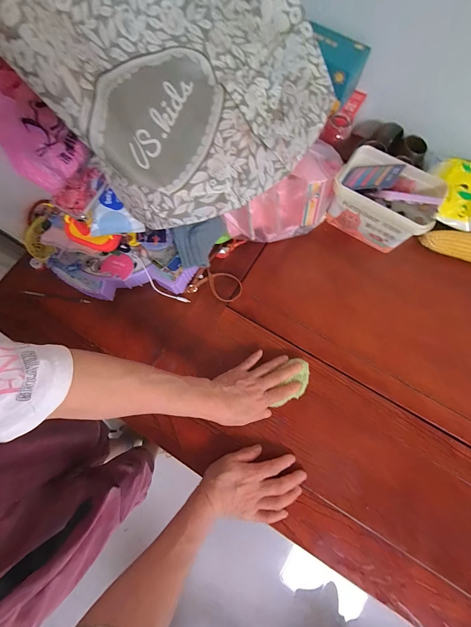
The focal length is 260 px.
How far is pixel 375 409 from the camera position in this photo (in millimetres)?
433

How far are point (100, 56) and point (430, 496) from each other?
2.495 feet

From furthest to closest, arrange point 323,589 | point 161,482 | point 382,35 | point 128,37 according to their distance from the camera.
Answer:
1. point 323,589
2. point 161,482
3. point 382,35
4. point 128,37

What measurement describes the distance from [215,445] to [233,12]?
0.62 meters

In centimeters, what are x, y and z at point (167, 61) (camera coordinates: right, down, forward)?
(-9.0, -33.5, 34.1)

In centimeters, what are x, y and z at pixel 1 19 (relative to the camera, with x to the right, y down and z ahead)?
(-19.0, -23.8, 20.8)

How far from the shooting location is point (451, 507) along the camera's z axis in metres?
0.40

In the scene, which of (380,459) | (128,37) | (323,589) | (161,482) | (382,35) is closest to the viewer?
(128,37)

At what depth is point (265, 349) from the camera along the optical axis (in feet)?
1.49

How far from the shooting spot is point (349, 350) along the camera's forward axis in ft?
1.53

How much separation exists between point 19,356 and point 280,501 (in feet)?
1.25

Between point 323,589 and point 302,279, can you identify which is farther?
point 323,589

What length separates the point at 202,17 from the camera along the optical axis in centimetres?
33.4

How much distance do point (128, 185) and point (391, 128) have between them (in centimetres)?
50.5

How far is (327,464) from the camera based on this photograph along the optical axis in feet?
1.37

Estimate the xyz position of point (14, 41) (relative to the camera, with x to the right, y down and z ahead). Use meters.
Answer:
(-0.188, -0.231, 0.219)

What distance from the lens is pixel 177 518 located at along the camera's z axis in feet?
1.11

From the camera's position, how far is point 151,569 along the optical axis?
274 mm

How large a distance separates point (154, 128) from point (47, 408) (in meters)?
0.36

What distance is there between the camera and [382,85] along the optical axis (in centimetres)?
71.4

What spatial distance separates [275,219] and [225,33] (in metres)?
0.25

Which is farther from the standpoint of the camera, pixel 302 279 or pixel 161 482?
pixel 161 482

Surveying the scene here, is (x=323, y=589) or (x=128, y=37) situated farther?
(x=323, y=589)
